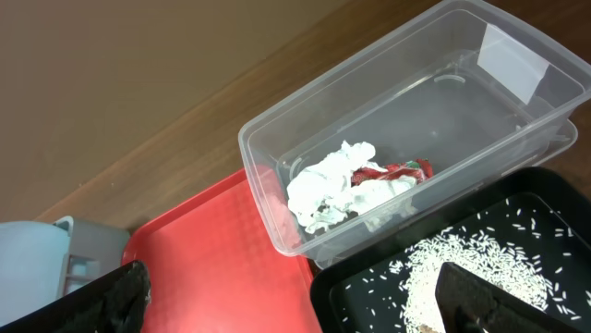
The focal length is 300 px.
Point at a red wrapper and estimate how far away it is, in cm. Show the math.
Position in the image: (417, 169)
Endpoints: (353, 173), (432, 170)
Apparent size = sqrt((432 - 353)^2 + (173 - 170)^2) = 79 px
Physical size: about 9.0 cm
Distance from the camera = focal length * physical size / apparent size = 300 * 9.0 / 79 = 34.2 cm
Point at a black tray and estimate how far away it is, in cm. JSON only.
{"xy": [536, 191], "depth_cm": 30.6}
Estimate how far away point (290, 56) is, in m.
0.574
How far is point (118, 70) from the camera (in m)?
0.519
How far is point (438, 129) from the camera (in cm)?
38.5
